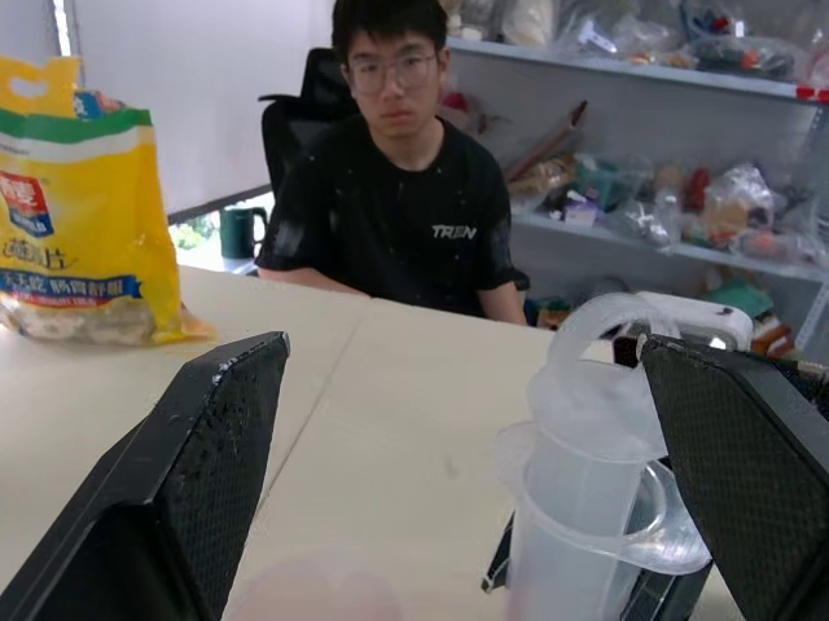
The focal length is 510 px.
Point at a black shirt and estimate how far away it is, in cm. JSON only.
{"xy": [409, 238], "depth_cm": 98.2}
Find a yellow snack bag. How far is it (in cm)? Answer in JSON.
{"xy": [87, 252], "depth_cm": 45.7}
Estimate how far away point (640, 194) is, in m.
1.535
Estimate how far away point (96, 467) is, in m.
0.061
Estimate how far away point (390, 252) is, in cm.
98.8
